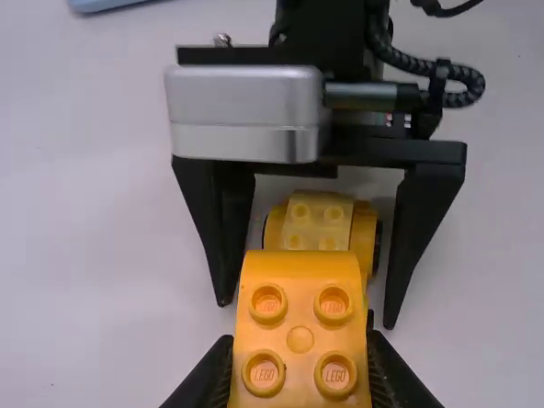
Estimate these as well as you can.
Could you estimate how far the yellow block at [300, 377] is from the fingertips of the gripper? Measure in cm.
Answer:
1.3
